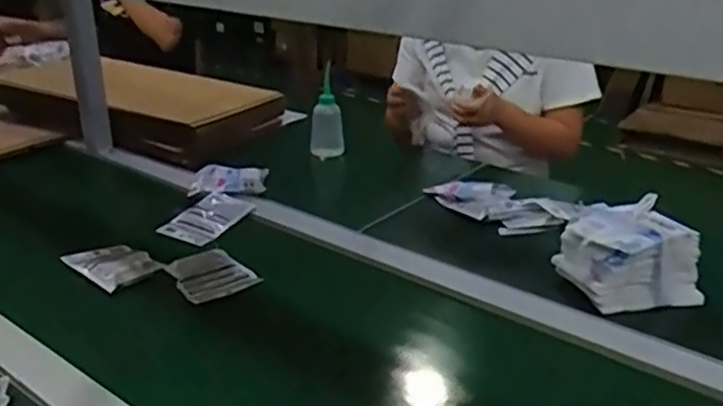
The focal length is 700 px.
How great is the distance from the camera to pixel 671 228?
0.896m

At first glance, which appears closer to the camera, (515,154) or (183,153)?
(183,153)

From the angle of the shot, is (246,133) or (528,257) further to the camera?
(246,133)

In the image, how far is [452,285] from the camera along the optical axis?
101.2cm

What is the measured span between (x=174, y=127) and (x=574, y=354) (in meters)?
0.812

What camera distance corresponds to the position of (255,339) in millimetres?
924

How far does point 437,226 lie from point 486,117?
1.029 ft

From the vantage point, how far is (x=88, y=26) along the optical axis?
4.129ft

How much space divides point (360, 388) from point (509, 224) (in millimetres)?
340

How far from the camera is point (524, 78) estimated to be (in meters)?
1.432

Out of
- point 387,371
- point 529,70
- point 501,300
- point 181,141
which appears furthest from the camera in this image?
point 529,70

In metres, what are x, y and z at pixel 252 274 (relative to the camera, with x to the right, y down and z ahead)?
(-0.145, 0.094, 0.934)

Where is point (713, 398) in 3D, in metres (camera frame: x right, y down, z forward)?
(0.399, 0.222, 0.798)

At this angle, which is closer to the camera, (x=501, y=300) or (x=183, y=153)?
(x=501, y=300)

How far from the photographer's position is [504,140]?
4.930 ft

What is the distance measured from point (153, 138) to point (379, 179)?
443 millimetres

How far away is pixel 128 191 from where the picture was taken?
141.1 centimetres

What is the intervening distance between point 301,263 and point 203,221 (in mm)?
256

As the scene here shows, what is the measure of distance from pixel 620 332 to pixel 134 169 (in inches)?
36.69

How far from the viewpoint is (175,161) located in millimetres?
1298

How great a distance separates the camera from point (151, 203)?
1.457m

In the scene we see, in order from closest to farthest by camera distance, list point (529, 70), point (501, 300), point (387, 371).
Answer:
point (501, 300)
point (387, 371)
point (529, 70)

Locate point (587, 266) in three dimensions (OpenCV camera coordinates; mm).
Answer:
(283, 79, 885)
